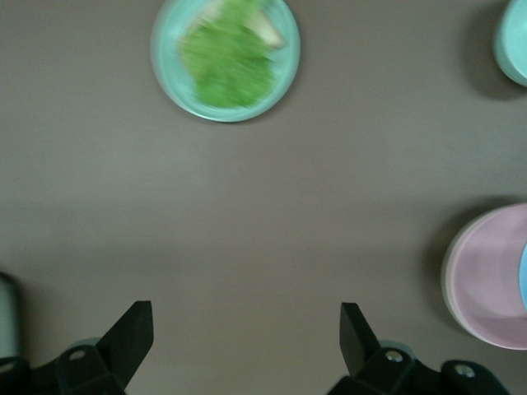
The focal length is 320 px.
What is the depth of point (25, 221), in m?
0.512
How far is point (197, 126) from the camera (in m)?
0.479
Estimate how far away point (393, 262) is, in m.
0.471
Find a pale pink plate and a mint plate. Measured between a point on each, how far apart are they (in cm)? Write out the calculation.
Pale pink plate: at (494, 276), depth ≈ 44.6 cm
Mint plate: at (288, 49), depth ≈ 44.0 cm
Gap in the image plane ≈ 42.9 cm
Depth gap = 44.6 - 44.0 = 0.6 cm
Total distance = √(gap in the image plane² + depth gap²) = √(42.9² + 0.6²) = 42.9 cm
